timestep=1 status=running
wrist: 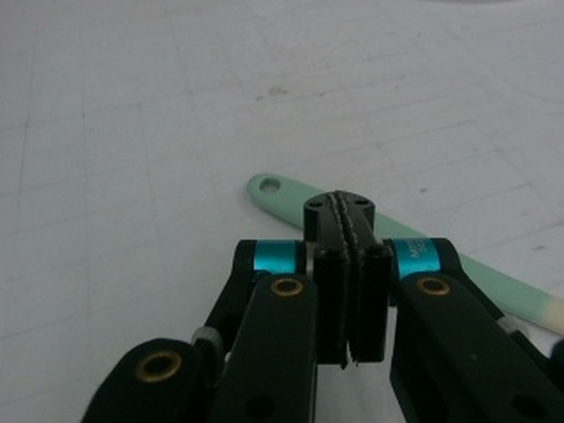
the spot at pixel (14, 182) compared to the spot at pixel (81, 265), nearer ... spot at pixel (81, 265)
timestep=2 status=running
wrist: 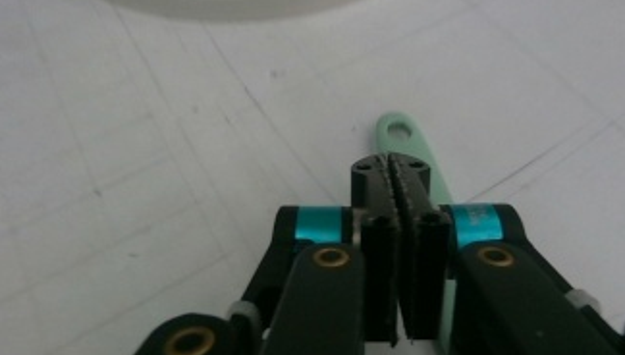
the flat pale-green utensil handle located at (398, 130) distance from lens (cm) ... 13.2
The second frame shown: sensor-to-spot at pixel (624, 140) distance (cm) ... 12.7
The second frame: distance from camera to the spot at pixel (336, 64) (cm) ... 14.8
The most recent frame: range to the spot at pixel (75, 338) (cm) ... 10.4
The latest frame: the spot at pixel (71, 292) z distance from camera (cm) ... 11.0
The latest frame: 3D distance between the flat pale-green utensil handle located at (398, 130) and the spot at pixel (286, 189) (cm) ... 4.1
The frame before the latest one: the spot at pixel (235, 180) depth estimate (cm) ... 15.2
